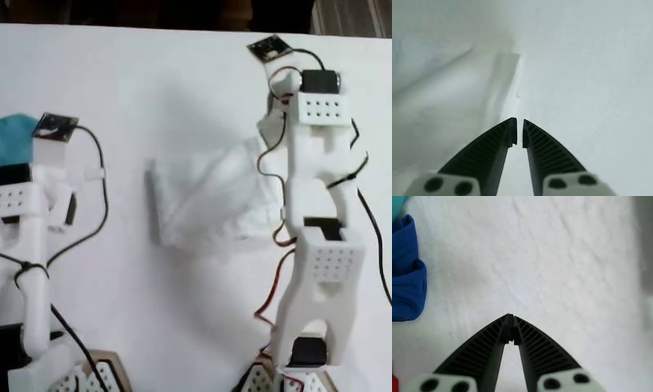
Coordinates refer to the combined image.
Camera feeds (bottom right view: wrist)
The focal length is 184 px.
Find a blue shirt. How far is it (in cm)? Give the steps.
Pixel: (406, 273)
Endpoints: (409, 215), (409, 320)
Apparent size = 320 − 215 = 105 px
True size ≈ 8.3 cm
Depth = focal length × true size / apparent size = 184 × 8.3 / 105 = 14.5 cm
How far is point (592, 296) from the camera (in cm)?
16.7
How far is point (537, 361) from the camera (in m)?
0.09
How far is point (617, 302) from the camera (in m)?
0.17
